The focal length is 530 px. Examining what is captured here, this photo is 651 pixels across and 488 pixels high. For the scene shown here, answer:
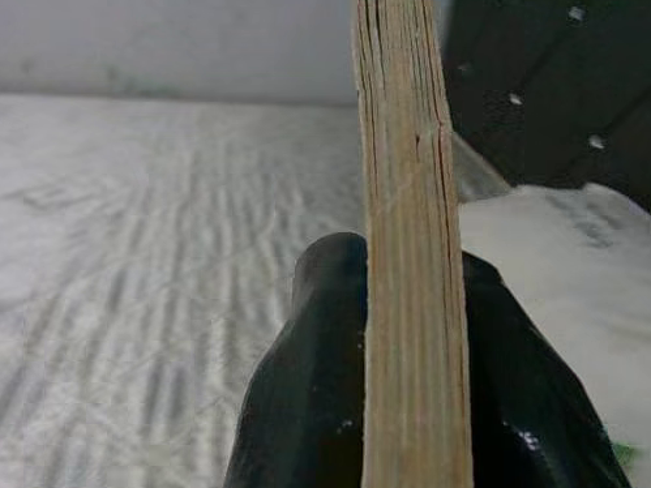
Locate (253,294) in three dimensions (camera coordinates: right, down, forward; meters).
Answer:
(-0.098, 0.068, 0.732)

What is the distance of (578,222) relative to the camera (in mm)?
624

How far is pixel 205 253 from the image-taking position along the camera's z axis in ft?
2.641

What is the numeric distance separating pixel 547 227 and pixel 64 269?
64.0cm

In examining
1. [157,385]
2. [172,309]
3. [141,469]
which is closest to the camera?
[141,469]

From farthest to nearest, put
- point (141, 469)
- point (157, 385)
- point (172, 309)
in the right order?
point (172, 309) → point (157, 385) → point (141, 469)

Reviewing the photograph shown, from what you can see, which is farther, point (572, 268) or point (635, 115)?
point (635, 115)

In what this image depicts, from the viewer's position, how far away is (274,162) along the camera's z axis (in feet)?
3.605

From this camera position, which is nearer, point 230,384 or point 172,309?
point 230,384

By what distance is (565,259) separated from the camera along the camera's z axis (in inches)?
22.33

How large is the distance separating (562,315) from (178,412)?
402 millimetres

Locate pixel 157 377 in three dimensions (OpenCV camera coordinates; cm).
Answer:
(-18.4, 14.6, 59.5)

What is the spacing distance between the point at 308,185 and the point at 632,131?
1.839 ft

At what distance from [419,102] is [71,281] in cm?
74.5

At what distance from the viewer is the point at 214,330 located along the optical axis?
0.666 meters

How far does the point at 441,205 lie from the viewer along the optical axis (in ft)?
0.230

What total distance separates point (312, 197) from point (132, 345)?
45.0cm

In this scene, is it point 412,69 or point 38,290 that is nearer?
point 412,69

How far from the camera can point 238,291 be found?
73.5cm

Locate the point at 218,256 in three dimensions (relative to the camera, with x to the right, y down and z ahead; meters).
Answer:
(-0.159, 0.018, 0.801)

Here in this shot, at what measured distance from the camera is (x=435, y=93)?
78 mm

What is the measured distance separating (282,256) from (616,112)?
564 millimetres

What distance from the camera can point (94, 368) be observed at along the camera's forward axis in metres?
0.601
